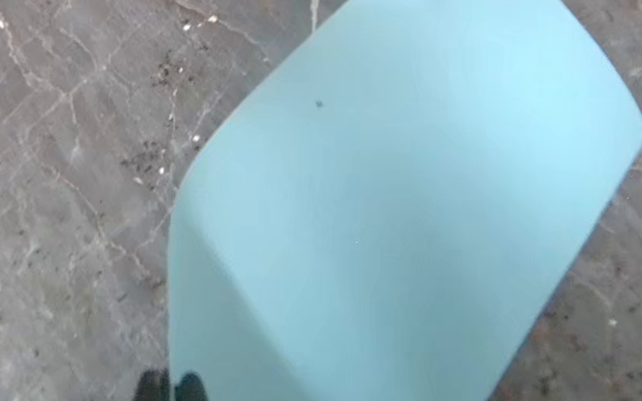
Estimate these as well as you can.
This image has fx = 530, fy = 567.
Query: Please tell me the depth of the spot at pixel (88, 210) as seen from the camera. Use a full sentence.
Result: From the viewpoint of this photo, the spot at pixel (88, 210) is 144 mm away.
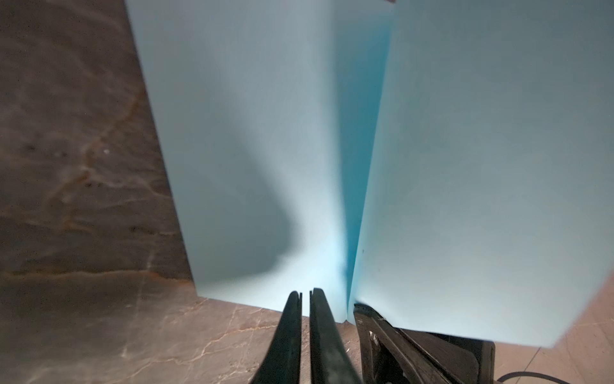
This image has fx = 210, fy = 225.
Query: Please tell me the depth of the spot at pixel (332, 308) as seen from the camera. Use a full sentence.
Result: From the viewpoint of this photo, the spot at pixel (332, 308) is 134 mm away.
